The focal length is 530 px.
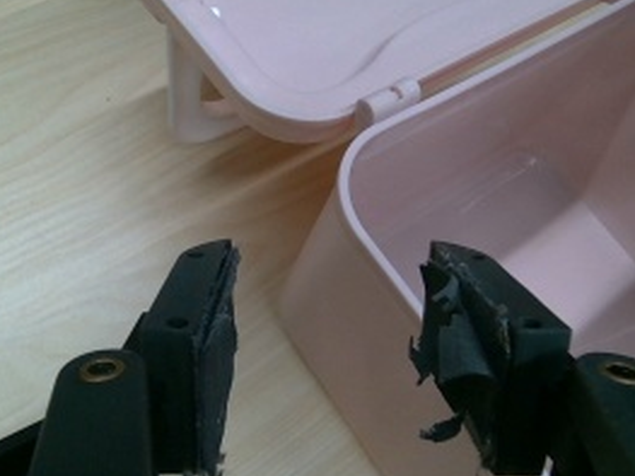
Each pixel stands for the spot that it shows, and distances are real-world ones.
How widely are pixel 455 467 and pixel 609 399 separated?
0.121 metres

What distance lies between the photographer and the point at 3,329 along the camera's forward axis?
22.5cm

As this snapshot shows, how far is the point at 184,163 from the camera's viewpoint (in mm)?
281

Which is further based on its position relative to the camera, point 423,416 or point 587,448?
point 423,416

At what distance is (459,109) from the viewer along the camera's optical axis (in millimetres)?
192

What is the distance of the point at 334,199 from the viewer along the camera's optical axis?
154 millimetres

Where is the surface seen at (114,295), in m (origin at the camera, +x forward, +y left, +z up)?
(0.243, 0.096, -0.028)

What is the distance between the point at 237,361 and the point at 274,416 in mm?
31

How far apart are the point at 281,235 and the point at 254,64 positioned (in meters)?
0.107

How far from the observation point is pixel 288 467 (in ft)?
0.763

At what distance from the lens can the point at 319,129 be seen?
16.8 centimetres

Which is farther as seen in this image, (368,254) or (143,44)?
(143,44)

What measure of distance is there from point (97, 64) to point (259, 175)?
0.112 metres

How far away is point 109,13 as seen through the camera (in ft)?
1.009

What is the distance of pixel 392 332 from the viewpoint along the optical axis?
0.157 meters

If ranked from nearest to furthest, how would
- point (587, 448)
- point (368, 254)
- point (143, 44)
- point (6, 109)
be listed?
point (587, 448) < point (368, 254) < point (6, 109) < point (143, 44)

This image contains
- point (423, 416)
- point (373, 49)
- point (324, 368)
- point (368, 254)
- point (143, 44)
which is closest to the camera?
point (368, 254)

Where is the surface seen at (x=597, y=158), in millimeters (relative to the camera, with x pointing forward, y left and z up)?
(313, -161, 46)

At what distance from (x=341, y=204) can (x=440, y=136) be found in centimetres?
8.2

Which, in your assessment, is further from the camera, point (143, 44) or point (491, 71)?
point (143, 44)

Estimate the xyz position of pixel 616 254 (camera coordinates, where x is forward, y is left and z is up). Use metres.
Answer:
(0.324, -0.179, -0.010)

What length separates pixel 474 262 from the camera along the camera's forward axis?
98 millimetres

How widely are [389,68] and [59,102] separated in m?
0.186
